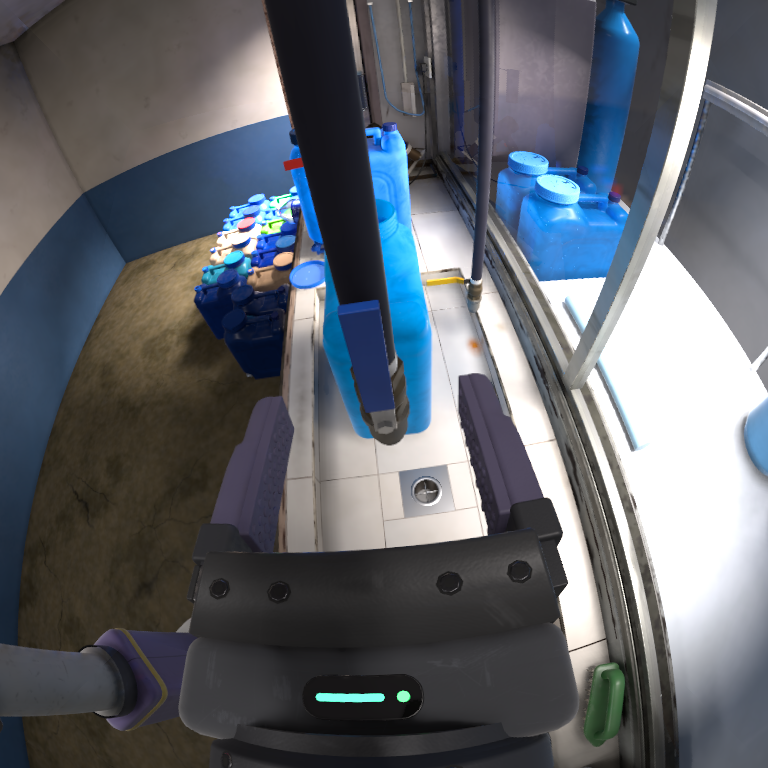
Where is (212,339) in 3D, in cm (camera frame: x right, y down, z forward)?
(-108.6, -28.2, 217.2)

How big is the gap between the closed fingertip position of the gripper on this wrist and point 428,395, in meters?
0.561

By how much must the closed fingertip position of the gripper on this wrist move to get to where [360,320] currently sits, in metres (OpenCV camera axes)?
(-0.004, -0.030, 0.003)

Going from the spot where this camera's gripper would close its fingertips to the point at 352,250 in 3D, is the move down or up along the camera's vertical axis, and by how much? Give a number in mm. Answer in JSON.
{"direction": "up", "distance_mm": 59}

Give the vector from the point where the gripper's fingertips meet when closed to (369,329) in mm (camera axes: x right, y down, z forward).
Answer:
(-1, -27, 7)

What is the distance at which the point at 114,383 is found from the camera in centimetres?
207.8

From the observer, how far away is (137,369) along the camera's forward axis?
6.949 ft

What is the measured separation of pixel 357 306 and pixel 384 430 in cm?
10.5

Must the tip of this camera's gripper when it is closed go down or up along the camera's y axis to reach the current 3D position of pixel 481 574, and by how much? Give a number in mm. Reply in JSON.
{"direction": "down", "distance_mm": 27}

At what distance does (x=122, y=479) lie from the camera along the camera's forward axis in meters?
1.669

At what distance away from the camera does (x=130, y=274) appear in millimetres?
2841

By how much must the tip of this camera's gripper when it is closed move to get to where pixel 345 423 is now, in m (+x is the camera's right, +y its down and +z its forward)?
(-0.082, 0.082, 0.699)

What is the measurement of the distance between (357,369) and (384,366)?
0.012 metres

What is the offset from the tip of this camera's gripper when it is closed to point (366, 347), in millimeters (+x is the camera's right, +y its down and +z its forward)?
(-3, -21, 16)

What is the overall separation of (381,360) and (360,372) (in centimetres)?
1.2

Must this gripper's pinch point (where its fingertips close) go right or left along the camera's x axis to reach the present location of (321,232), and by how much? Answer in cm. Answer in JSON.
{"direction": "left", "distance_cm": 2.0}

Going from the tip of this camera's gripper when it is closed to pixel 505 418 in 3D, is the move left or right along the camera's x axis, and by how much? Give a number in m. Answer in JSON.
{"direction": "right", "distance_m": 0.040}

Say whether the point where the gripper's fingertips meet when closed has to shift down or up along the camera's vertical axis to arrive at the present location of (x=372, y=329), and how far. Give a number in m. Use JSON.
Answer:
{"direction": "up", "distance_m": 0.027}

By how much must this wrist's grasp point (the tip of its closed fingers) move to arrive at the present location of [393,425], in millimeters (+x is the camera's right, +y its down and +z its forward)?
(10, 18, 94)

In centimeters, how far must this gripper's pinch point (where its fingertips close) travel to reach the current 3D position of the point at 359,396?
9.9
